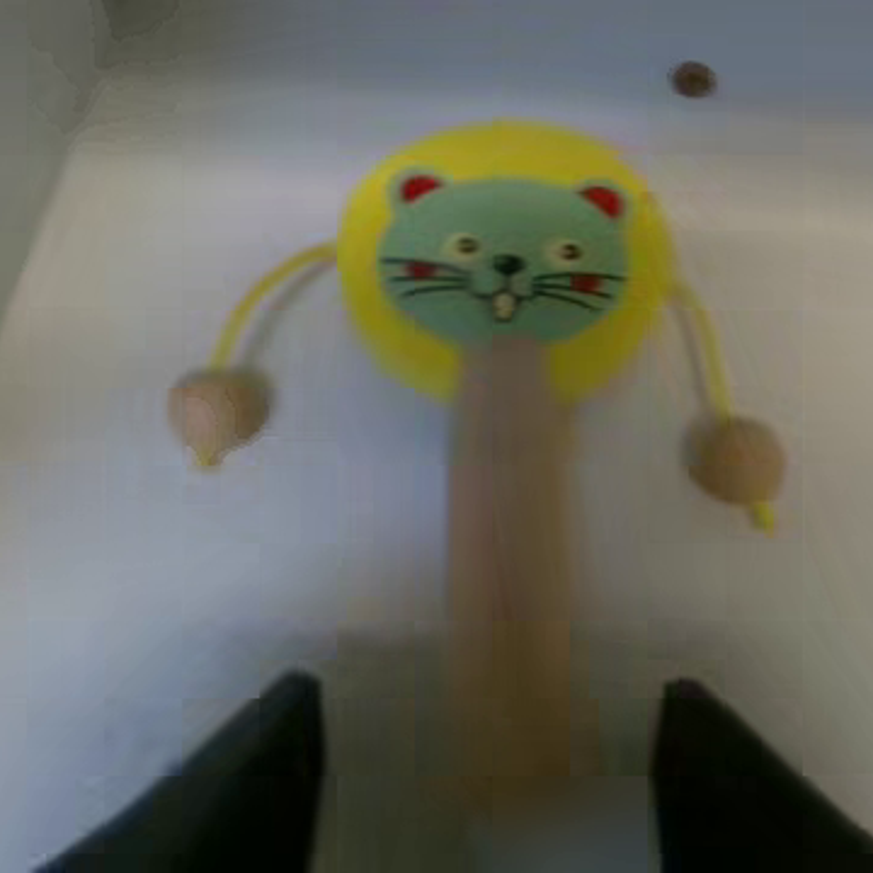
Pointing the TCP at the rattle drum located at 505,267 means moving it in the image up.
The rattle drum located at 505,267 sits 0.118 m from the camera.
